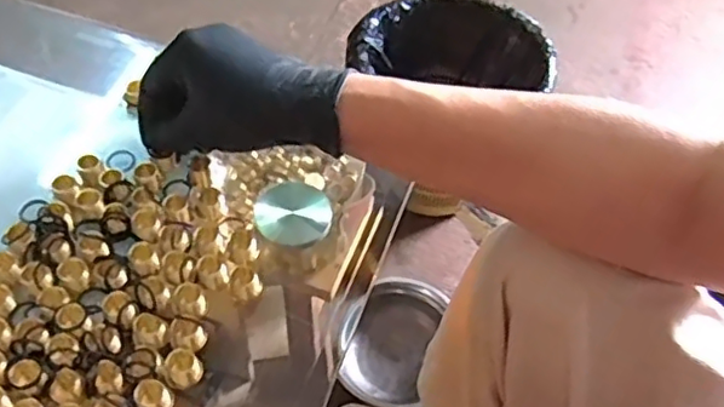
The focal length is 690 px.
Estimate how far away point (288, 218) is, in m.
0.480
